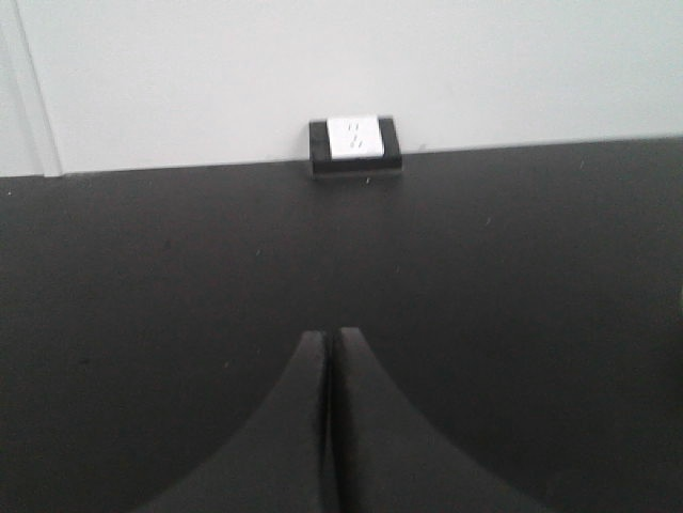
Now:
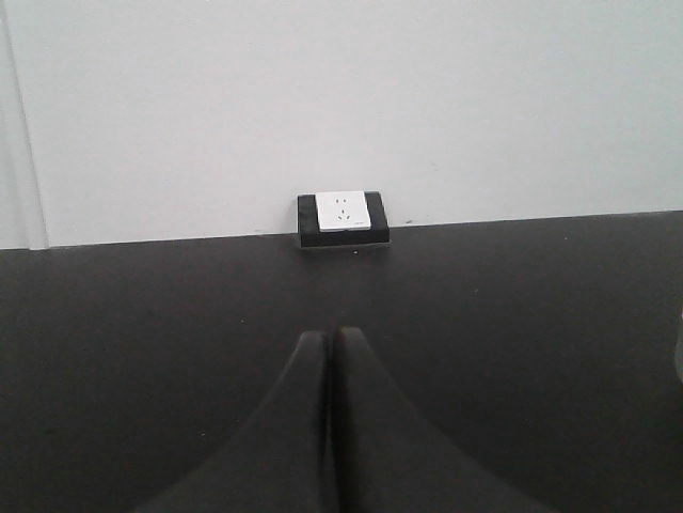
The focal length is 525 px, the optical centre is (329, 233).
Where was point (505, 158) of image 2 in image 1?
[524, 79]
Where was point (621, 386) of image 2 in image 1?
[625, 320]
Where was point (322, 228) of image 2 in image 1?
[334, 156]
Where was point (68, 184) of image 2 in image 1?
[77, 110]
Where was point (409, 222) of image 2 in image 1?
[422, 147]
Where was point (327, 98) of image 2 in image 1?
[338, 16]
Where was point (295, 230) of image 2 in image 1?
[307, 157]
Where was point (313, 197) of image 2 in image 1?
[324, 123]
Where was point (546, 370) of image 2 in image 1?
[553, 303]
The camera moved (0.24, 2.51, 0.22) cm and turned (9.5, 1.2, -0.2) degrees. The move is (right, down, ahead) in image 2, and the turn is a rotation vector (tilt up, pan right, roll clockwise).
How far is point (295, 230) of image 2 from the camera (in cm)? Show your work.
In image 1: (307, 157)
Lens distortion: small
Corrected for the turn = (307, 157) rotated by (-9.5, -1.2, 0.2) degrees = (296, 244)
Shift in y = 244 − 230 = 14 px
Pixels from centre = 244 − 233 = 11 px
Depth = (focal length × move down − pixels from centre × move ahead) ÷ shift = (525 × 2.51 − 11 × 0.22) ÷ 14 = (1317.75 − 2.42) ÷ 14 = 1315.33 ÷ 14 = 94.0 cm
